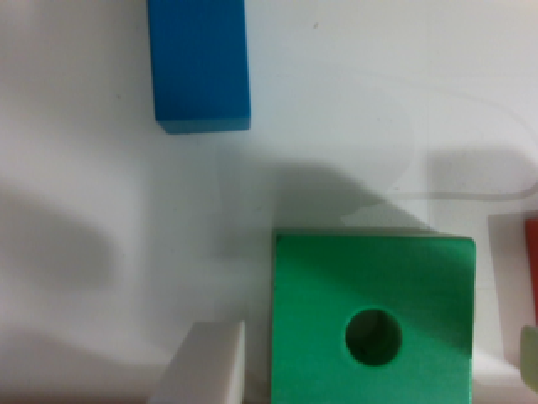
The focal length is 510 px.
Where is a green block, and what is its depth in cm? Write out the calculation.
Pixel: (406, 335)
Edge pixels: (274, 318), (471, 321)
Span in pixels = √((471 - 274)² + (321 - 318)²) = 197 px
Physical span ≈ 5.8 cm
Depth = focal length · physical span / span in pixels = 510 · 5.8 / 197 = 15.0 cm
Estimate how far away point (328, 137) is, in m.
0.183
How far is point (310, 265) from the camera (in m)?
0.152
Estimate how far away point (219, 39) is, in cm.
15.5
